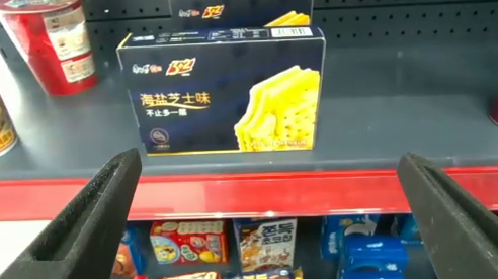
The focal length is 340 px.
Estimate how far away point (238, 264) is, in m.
0.687
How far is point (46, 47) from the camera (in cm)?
38.8
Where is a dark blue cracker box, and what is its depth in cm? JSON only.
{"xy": [222, 90], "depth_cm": 27.2}
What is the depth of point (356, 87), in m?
0.404
